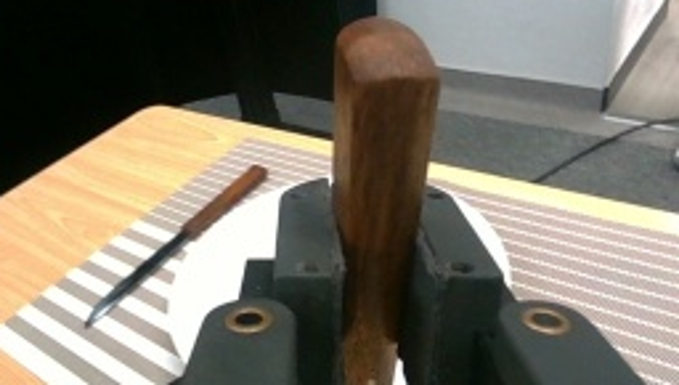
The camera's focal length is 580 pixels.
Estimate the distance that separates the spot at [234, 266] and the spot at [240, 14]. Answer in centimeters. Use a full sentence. Between the spot at [234, 266] and the spot at [240, 14], the distance is 129.0 centimetres.
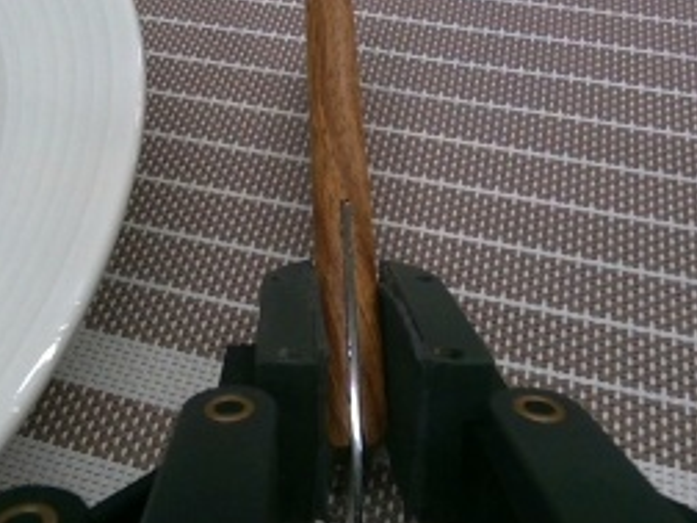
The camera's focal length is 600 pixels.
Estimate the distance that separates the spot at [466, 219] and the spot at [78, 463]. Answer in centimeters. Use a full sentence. Between the spot at [466, 219] and the spot at [78, 463], the distance is 8.9 centimetres.
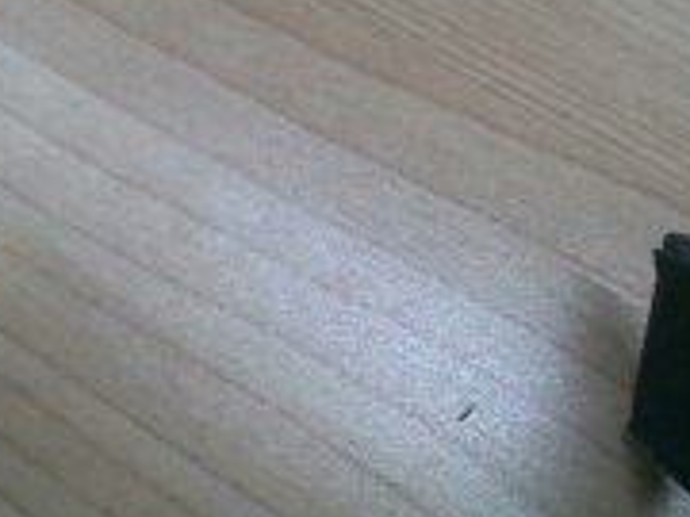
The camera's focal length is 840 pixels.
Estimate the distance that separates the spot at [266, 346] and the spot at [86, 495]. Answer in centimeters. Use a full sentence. Between the spot at [266, 346] and the spot at [86, 495], the distance is 2.9 centimetres.
